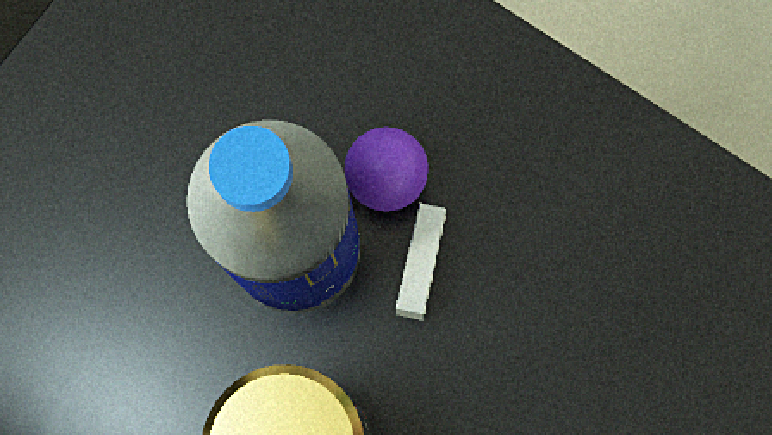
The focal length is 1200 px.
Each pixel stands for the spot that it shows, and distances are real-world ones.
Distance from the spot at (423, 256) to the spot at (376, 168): 1.9 inches
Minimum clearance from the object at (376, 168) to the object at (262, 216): 0.2 inches
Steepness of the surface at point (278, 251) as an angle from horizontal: 62 degrees
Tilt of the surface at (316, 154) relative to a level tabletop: 62 degrees
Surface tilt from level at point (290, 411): 0 degrees
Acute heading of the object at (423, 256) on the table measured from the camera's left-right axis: 77 degrees
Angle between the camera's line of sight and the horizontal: 79 degrees
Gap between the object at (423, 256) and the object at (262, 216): 1.0 inches
